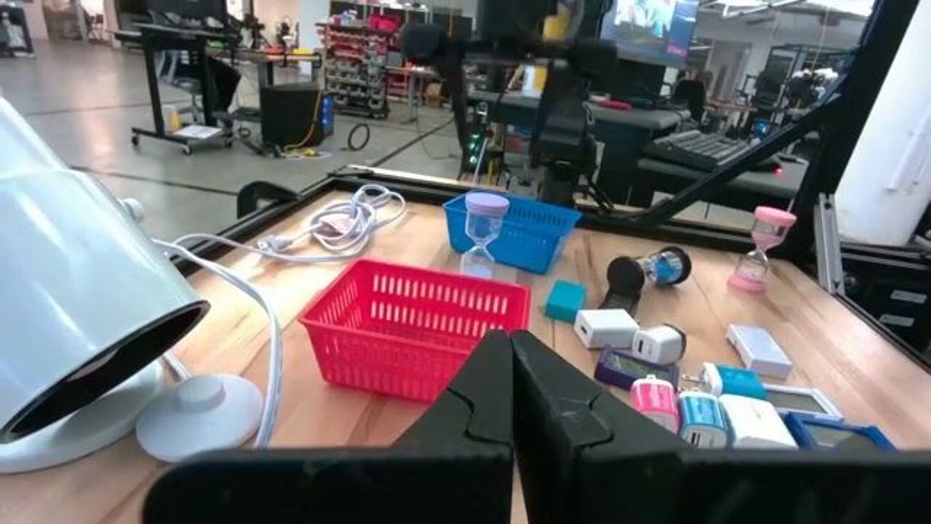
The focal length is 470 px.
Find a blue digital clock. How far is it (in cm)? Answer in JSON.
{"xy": [819, 434], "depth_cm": 33.1}
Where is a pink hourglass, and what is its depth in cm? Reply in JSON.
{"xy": [774, 223], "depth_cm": 55.9}
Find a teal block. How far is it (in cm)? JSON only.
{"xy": [568, 296], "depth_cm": 48.1}
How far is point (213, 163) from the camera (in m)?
3.60
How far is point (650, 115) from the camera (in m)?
1.09
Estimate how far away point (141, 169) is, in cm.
327.8
